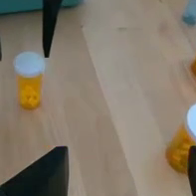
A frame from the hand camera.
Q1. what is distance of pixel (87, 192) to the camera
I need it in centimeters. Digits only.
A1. 29.1

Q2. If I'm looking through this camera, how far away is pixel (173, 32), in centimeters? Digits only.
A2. 43.9

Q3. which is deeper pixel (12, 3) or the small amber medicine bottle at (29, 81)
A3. pixel (12, 3)

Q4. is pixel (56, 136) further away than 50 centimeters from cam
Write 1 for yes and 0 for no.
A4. 0

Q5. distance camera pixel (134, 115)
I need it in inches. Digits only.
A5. 13.7

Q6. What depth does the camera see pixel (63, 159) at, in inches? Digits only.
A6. 3.7

